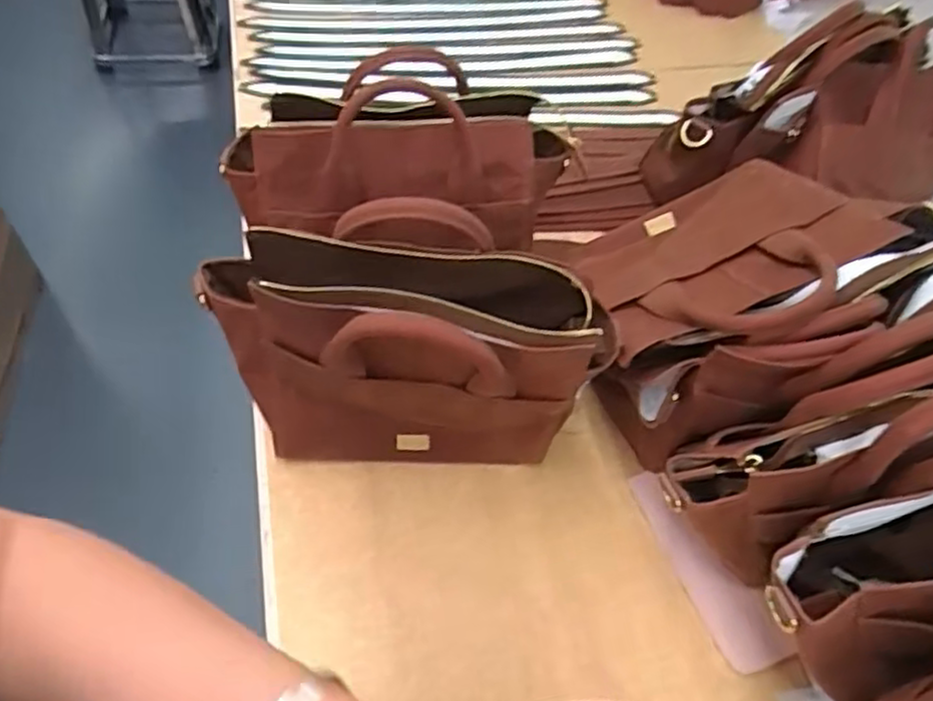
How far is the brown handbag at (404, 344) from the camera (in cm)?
54.0
